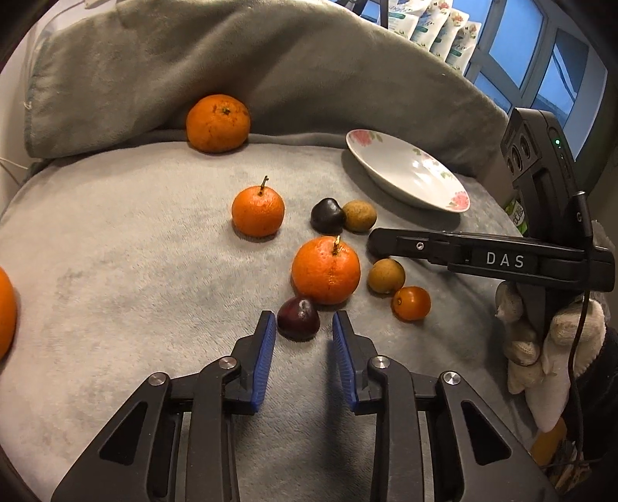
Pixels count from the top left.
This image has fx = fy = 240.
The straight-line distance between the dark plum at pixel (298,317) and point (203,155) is 198 mm.
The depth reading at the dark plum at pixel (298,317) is 119 mm.
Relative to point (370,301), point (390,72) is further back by 72 mm.
